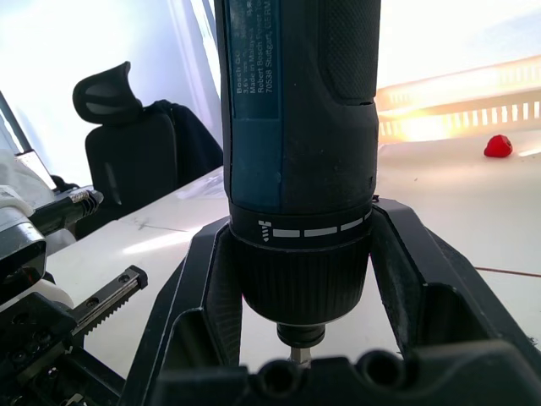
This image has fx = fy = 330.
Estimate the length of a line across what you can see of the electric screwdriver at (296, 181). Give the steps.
Actual size ≈ 3.7 cm
Edge pixels: (225, 181), (374, 181)
Size in the image = 374 - 225 = 149 px
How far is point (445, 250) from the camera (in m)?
0.068
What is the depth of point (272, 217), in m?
0.076
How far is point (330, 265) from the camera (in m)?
0.080
